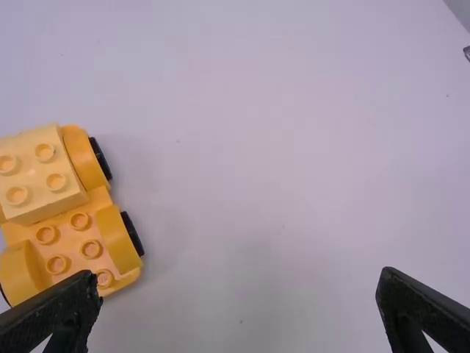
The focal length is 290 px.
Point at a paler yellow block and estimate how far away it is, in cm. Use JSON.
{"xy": [40, 173], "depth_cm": 13.3}
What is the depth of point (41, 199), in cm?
13.0
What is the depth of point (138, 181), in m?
0.182
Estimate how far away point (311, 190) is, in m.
0.207
